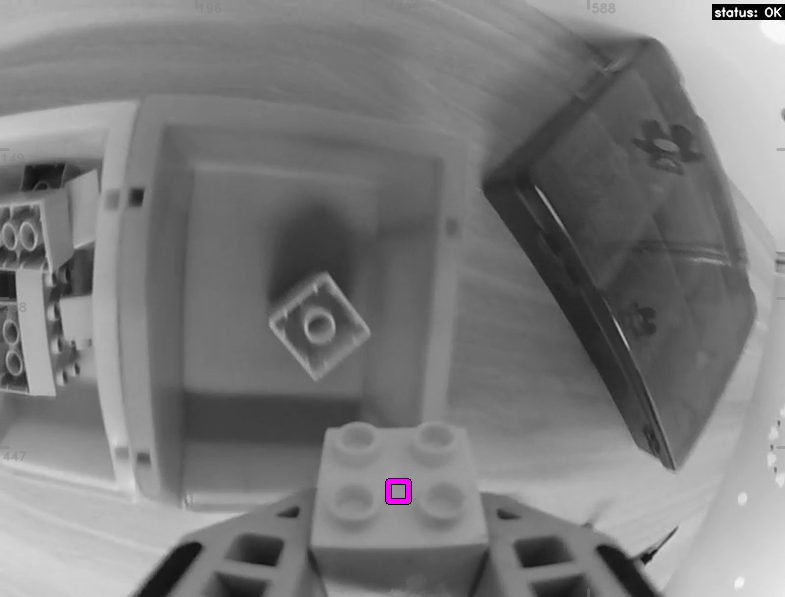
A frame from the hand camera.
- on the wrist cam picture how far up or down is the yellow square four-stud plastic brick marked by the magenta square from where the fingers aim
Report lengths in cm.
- Up 2.1 cm
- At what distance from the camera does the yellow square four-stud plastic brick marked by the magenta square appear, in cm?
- About 7.1 cm
